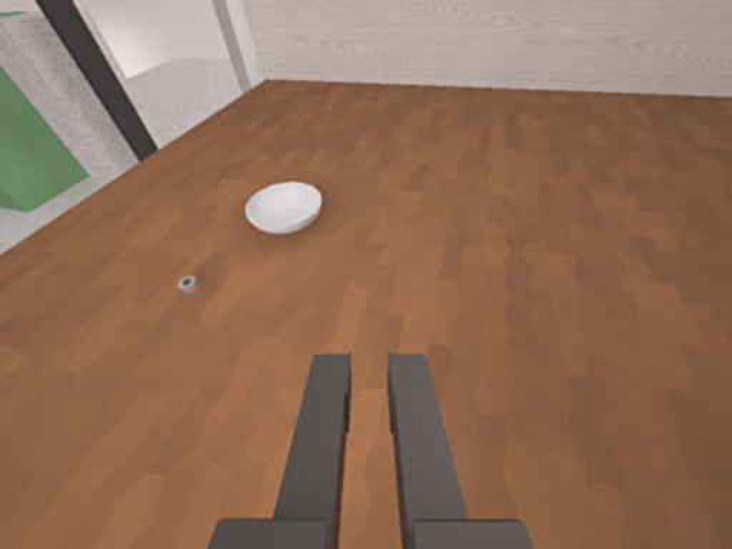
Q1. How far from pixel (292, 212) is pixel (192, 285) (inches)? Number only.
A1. 5.9

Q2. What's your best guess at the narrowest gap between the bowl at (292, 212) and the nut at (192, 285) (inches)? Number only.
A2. 3.3

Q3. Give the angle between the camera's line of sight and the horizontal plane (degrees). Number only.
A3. 48

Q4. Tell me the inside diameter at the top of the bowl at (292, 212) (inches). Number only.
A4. 3.5

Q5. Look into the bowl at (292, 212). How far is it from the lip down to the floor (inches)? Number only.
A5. 1.0

